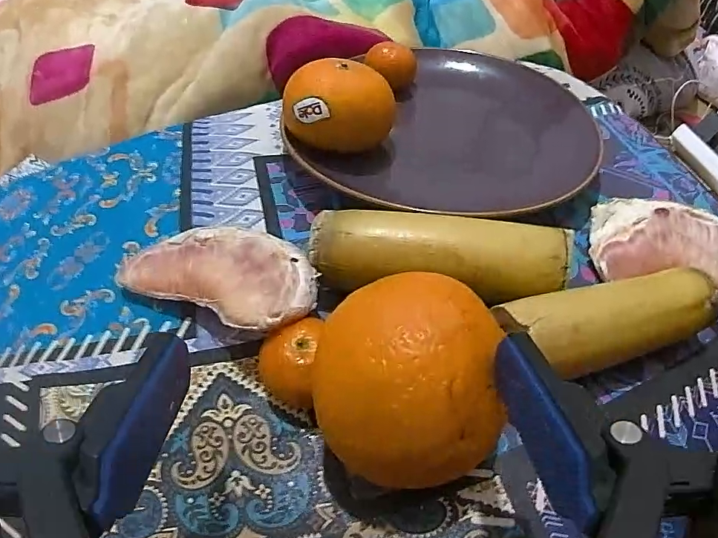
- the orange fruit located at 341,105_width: 6 cm
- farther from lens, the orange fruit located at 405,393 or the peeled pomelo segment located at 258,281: The peeled pomelo segment
